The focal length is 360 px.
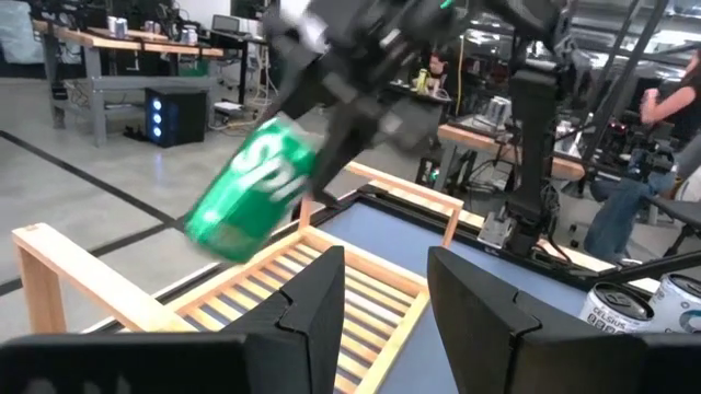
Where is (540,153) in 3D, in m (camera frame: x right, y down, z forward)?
(0.312, -0.077, 0.589)

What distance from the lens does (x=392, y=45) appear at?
0.265 metres

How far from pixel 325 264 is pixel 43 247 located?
261 mm

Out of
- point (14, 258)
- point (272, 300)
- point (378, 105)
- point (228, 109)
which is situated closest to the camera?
point (272, 300)

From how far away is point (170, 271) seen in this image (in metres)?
1.670

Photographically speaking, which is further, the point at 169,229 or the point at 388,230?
the point at 169,229

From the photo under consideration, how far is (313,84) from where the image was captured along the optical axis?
29.7 centimetres

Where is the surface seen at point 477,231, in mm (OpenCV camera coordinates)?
(273, 70, 786)

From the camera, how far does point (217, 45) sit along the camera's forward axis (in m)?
3.533

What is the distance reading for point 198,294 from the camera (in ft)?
1.441

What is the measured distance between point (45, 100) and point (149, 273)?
3.343m

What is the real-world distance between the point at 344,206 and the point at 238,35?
11.485ft

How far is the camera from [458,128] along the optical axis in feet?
6.967

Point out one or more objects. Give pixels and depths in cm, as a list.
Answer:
- table (570,169): 185.4 cm

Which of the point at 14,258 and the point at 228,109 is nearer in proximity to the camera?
the point at 14,258

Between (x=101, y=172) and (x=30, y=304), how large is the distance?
2.642 metres

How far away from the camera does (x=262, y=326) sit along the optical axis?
60mm

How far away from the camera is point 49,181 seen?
2.212 m
